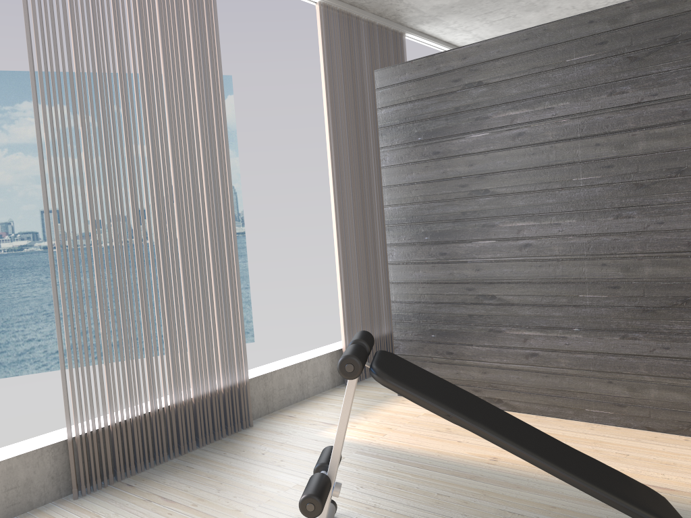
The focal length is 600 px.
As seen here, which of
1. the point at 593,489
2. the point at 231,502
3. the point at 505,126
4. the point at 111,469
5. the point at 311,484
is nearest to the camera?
the point at 593,489

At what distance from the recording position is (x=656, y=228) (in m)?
2.93

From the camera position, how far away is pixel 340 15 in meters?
4.35

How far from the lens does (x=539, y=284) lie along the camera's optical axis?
3321 mm

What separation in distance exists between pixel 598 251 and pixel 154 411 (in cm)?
244

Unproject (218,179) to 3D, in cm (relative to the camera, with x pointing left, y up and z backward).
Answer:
(73, 46, -343)

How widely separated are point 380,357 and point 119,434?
1555 millimetres

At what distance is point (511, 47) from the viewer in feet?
10.8

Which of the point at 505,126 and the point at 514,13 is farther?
the point at 514,13

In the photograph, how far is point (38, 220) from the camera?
29.3 m

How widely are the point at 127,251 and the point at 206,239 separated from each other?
497 millimetres

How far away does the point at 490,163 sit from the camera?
11.3 feet

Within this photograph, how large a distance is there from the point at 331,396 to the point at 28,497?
1945mm

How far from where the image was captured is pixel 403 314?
3.90 m

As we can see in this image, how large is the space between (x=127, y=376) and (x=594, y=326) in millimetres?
2418

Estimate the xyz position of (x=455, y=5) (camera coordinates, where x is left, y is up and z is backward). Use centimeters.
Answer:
(-83, 193, -455)

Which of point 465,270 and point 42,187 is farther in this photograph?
point 465,270

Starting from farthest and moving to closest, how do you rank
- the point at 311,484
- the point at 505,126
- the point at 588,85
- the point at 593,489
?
the point at 505,126
the point at 588,85
the point at 311,484
the point at 593,489

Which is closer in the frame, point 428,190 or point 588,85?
point 588,85

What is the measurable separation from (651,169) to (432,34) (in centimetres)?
286

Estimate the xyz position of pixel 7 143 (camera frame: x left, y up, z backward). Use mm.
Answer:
(16231, 5551, -28702)

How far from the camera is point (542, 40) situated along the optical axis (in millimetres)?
3190

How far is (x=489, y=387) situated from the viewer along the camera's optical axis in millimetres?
3573
